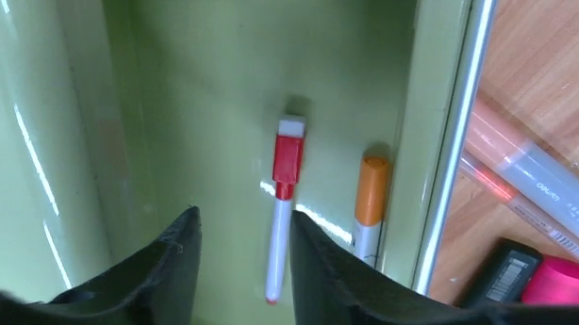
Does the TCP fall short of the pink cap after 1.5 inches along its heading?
No
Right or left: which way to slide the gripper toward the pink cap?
right
